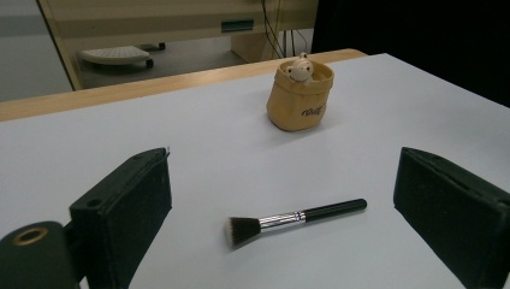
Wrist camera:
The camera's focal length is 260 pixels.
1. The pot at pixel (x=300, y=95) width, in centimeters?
Close to 7 cm.
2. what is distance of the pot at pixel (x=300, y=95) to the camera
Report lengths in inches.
I'd say 13 in.
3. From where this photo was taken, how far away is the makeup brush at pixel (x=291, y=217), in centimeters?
Somewhere near 25 cm.
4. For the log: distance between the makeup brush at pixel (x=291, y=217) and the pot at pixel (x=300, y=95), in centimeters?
Approximately 16 cm.
